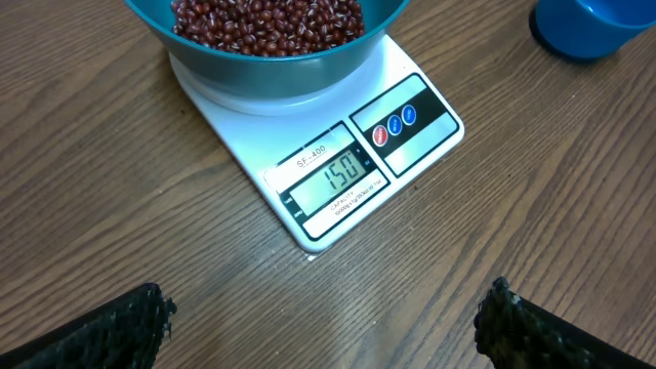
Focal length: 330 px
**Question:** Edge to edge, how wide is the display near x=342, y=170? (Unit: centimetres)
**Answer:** Approx. 2.0 centimetres.

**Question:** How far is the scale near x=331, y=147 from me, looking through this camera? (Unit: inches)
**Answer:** Approx. 9.0 inches.

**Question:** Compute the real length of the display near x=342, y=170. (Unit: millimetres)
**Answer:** Approx. 51 millimetres.

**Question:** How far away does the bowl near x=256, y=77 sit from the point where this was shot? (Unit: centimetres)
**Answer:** Approx. 16.8 centimetres.

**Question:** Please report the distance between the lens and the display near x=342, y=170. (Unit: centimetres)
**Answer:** Approx. 22.6 centimetres.

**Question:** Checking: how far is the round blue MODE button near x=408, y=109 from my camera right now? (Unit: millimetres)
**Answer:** Approx. 245 millimetres.

